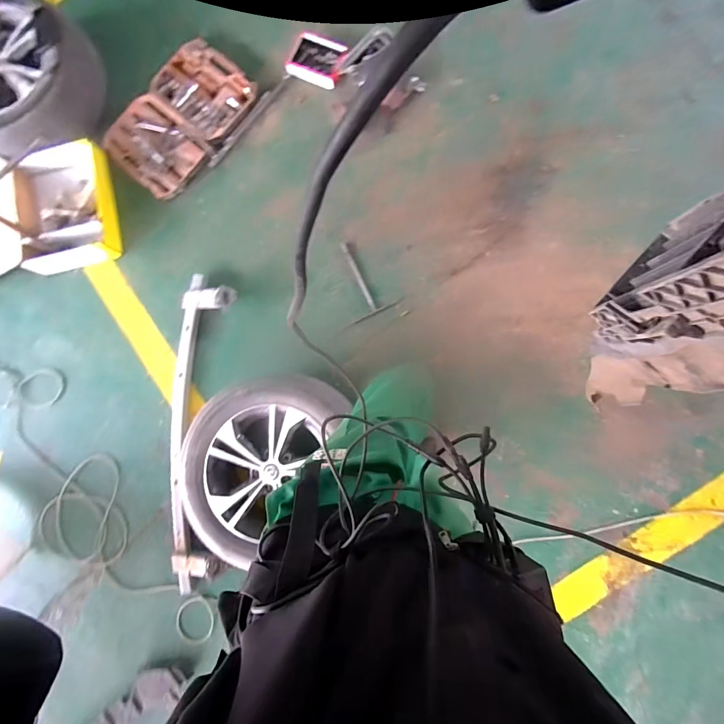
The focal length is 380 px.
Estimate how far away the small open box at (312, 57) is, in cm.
146.0
